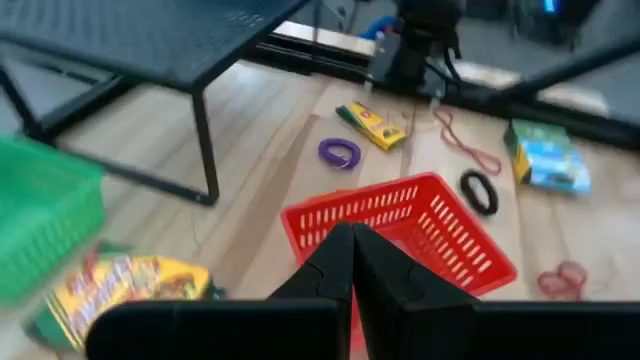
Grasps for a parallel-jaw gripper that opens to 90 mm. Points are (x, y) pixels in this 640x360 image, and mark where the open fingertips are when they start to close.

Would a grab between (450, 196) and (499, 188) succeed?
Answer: Yes

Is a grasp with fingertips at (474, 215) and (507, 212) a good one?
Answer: No

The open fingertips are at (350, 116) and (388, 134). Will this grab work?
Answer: No

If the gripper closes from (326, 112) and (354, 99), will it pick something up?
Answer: No

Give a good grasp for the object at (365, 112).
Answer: [[349, 136], [385, 115]]

